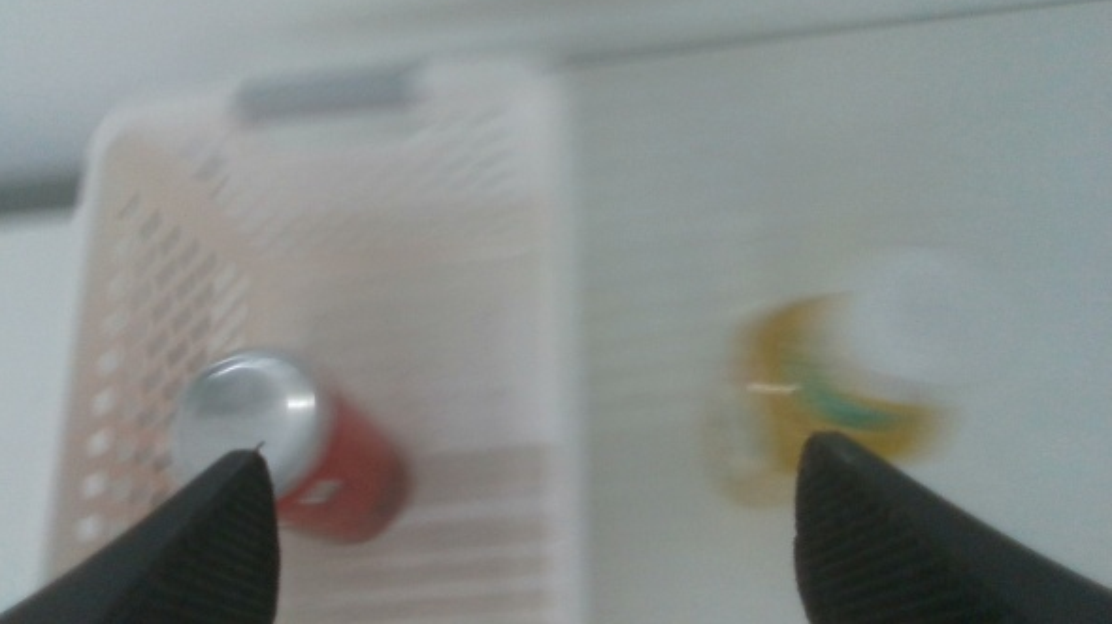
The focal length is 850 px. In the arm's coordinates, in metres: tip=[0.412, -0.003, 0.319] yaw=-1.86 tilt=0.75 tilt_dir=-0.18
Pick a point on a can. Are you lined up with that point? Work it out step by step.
Can: pixel (293, 451)
Going straight down, the gripper lands at: (600, 573)
Offset right in the picture ≈ -0.104 m
Offset up in the picture ≈ 0.041 m
Picture right, in the arm's axes = (cos(yaw), sin(yaw)) = (cos(-1.86), sin(-1.86)) = (-0.285, -0.958)
Picture up, in the arm's axes = (-sin(yaw), cos(yaw)) = (0.958, -0.285)
Move = offset right × picture right + offset up × picture up = -0.104 × (-0.285, -0.958) + 0.041 × (0.958, -0.285) = (0.069, 0.088) m
New position = tip + move = (0.412, -0.003) + (0.069, 0.088) = (0.481, 0.085) m
Distance to move = √(0.069² + 0.088²) = 0.112 m
Lined up (within 0.02 m)? 0.112 ≥ 0.02, so no
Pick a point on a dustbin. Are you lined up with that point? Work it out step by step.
Dustbin: pixel (509, 229)
Going straight down, the gripper lands at: (600, 573)
Offset right in the picture ≈ -0.036 m
Offset up in the picture ≈ 0.181 m
Picture right, in the arm's axes = (cos(yaw), sin(yaw)) = (cos(-1.86), sin(-1.86)) = (-0.285, -0.958)
Picture up, in the arm's axes = (-sin(yaw), cos(yaw)) = (0.958, -0.285)
Move = offset right × picture right + offset up × picture up = -0.036 × (-0.285, -0.958) + 0.181 × (0.958, -0.285) = (0.184, -0.017) m
New position = tip + move = (0.412, -0.003) + (0.184, -0.017) = (0.596, -0.020) m
Distance to move = √(0.184² + (-0.017)²) = 0.185 m
Lined up (within 0.02 m)? 0.185 ≥ 0.02, so no
